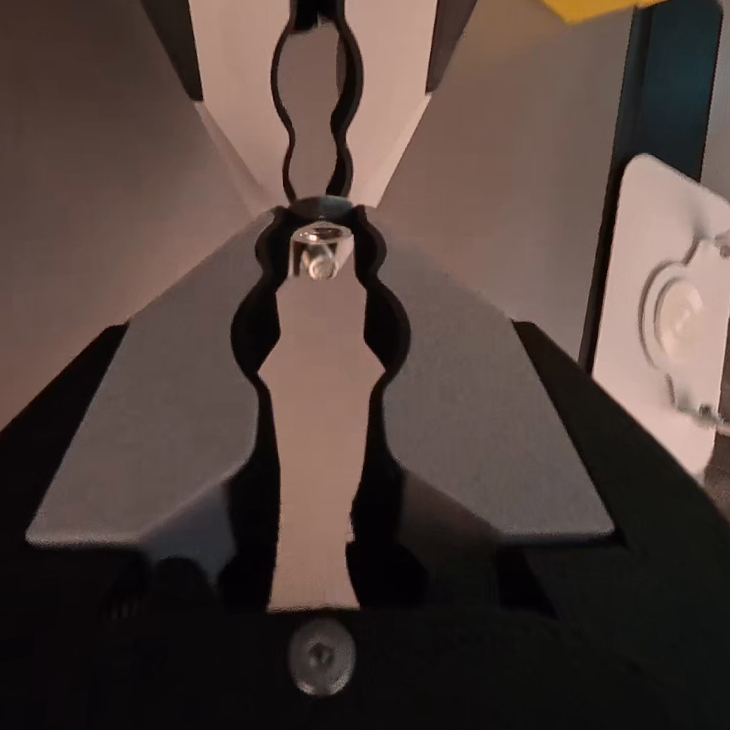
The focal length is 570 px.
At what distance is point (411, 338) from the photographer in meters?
0.093

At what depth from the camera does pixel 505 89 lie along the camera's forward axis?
339 millimetres

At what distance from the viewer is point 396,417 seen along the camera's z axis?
0.081 m

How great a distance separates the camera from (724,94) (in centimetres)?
47.5

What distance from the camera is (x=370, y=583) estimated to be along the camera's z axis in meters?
0.327

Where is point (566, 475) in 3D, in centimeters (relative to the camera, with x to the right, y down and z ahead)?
(2.4, 1.2, 7.6)

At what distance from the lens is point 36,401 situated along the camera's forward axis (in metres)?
0.080

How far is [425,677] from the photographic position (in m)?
0.055

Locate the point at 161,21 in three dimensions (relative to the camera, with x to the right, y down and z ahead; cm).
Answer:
(-5.0, -8.3, 12.0)

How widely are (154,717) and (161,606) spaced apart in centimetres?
1.1

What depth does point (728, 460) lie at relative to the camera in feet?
6.638

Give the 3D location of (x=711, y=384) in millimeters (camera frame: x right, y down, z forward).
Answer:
(281, 7, 494)

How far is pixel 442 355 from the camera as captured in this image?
0.091 metres
